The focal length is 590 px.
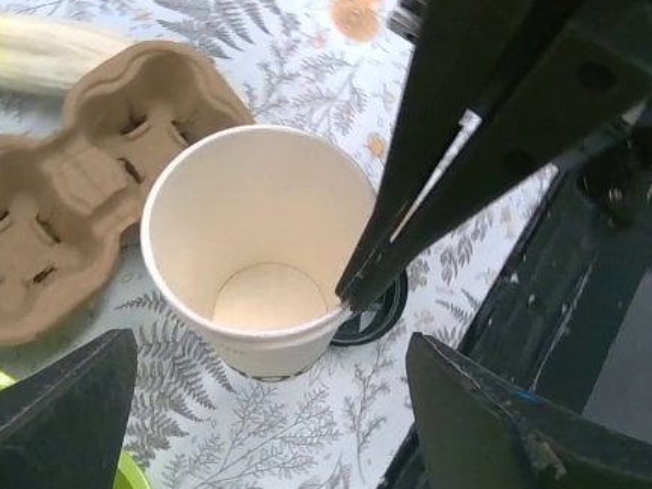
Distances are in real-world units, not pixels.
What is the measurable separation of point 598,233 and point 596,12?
510 millimetres

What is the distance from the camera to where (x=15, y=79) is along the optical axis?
366 mm

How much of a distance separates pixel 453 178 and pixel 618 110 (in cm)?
4.4

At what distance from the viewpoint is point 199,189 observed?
0.769 ft

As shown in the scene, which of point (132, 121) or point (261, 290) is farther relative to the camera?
point (132, 121)

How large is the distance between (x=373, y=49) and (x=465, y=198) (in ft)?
1.299

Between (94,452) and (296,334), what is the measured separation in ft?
0.292

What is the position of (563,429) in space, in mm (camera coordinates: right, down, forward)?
(35, 27, 88)

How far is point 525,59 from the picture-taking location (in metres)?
0.136

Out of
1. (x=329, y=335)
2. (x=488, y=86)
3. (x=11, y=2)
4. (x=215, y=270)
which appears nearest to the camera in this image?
(x=488, y=86)

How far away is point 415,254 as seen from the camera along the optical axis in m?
0.182

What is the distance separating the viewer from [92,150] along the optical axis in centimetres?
34.0

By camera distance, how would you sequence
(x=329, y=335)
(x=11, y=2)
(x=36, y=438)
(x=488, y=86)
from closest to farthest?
(x=36, y=438), (x=488, y=86), (x=329, y=335), (x=11, y=2)

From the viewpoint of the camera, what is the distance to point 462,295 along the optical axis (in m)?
0.503

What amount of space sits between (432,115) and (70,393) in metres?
0.107

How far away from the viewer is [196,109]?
38.2 centimetres

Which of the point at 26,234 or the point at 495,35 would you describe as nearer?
the point at 495,35

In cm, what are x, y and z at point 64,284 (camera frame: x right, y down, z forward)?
(-14.5, 2.2, 31.6)

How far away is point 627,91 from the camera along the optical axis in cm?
12.1

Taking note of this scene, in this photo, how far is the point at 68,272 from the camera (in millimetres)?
329

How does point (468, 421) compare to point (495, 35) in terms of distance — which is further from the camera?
point (495, 35)

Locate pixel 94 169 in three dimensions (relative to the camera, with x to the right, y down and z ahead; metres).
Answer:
(-0.134, -0.043, 0.333)

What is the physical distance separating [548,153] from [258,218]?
0.139 m
